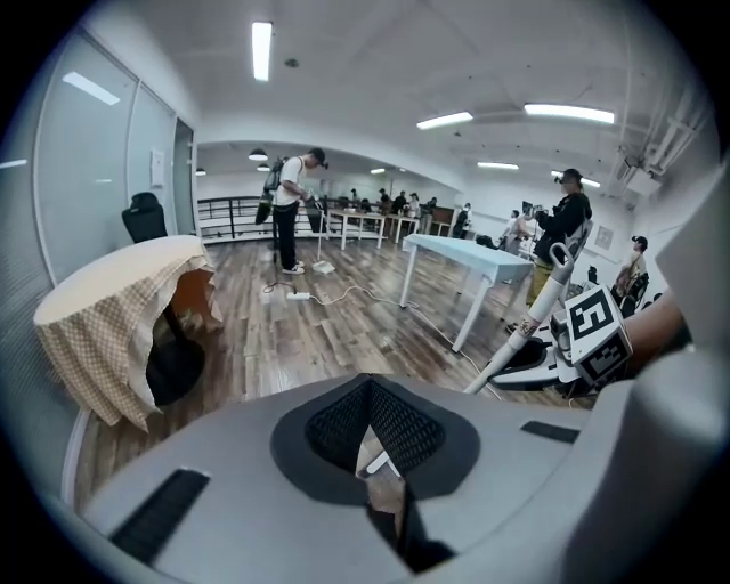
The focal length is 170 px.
Report the depth value at the surface at (508, 261). [centimetres] Leave out the unit.
=> 105
Report the depth value at the surface at (305, 308). [centimetres] Leave out the unit.
=> 155
Report the depth value at the surface at (329, 334). [centimetres] Leave out the unit.
=> 129
Report the depth value at the surface at (264, 321). [centimetres] Leave out the unit.
=> 130
Report the depth value at the surface at (222, 353). [centimetres] Leave out the unit.
=> 94
Report the depth value at the surface at (431, 291). [centimetres] Leave out the unit.
=> 223
From where this photo was taken, how far away is the surface at (358, 134)? [centimetres] Leave out the unit.
=> 318
Report the point-to-point distance between the surface at (305, 308) and the surface at (358, 134). [centimetres] Leave out the unit.
=> 414
